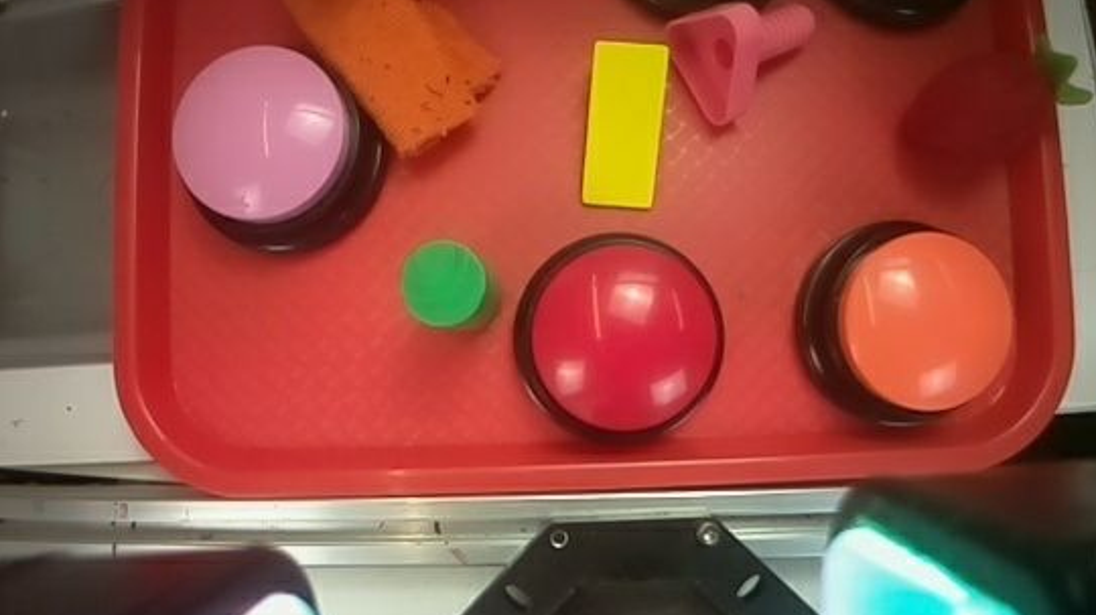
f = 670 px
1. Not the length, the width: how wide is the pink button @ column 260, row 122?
6.8 centimeters
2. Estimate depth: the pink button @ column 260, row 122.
24.8 centimeters
